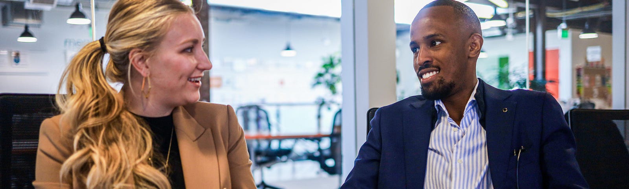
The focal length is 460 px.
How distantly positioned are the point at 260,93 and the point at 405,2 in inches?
344

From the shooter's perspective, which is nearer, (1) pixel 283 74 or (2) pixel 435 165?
(2) pixel 435 165

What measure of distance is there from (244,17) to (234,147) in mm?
9301

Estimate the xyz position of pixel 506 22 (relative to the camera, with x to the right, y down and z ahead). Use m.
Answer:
(2.02, -0.75, 4.83)

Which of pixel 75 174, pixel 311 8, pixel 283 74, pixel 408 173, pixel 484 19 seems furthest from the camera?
pixel 283 74

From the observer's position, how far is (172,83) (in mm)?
1221

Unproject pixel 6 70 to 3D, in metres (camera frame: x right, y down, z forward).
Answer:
(-1.54, -0.12, 2.30)

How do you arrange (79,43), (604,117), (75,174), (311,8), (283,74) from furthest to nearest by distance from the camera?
(283,74), (311,8), (79,43), (604,117), (75,174)

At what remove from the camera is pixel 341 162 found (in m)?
5.76

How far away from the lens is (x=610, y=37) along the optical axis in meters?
3.93

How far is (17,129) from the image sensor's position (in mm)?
1344

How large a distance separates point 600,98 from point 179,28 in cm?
421

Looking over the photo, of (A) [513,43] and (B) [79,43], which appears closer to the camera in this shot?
(B) [79,43]

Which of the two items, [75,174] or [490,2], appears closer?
[75,174]

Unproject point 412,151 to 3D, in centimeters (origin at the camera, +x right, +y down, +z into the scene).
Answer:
(30, 18, 142)

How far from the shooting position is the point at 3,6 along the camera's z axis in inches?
96.0

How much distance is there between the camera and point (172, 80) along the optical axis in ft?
3.99

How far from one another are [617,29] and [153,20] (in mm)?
3100

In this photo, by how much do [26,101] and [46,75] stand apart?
1.22m

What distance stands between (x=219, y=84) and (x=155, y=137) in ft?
31.2

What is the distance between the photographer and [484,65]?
6105 mm

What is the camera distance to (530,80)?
165 inches

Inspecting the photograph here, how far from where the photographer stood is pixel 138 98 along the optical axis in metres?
1.31
